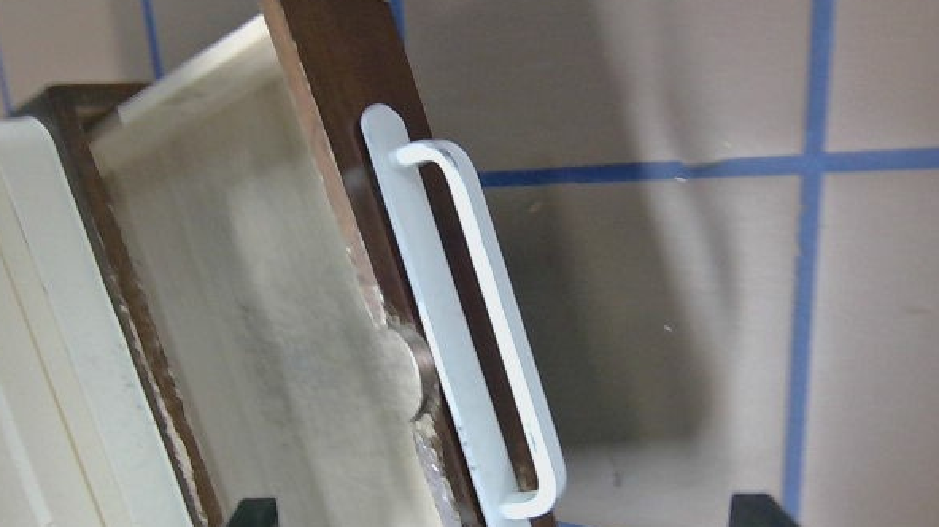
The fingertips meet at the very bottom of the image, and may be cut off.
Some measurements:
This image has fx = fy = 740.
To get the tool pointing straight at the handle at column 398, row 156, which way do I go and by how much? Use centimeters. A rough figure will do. left by 4, up by 8
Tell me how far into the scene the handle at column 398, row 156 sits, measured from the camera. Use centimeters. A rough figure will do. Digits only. 30
